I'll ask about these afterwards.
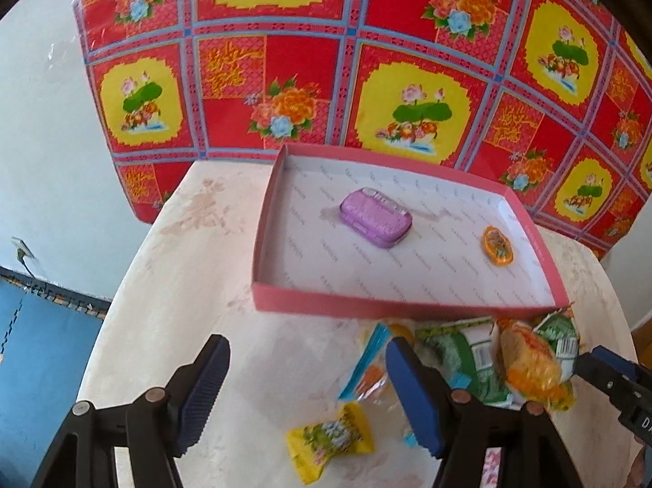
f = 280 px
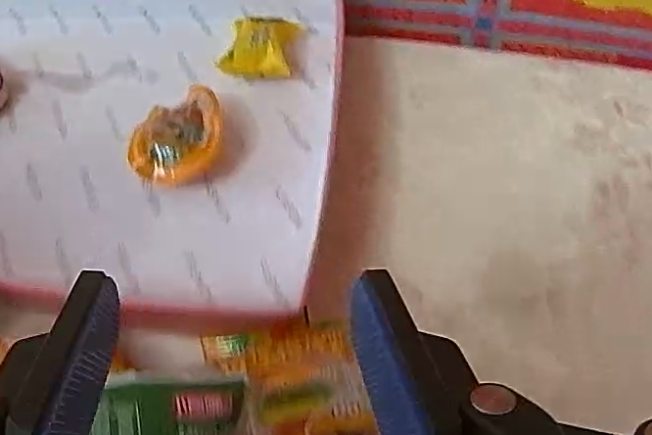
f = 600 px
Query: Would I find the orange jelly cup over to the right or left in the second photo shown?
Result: left
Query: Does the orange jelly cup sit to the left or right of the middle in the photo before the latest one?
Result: right
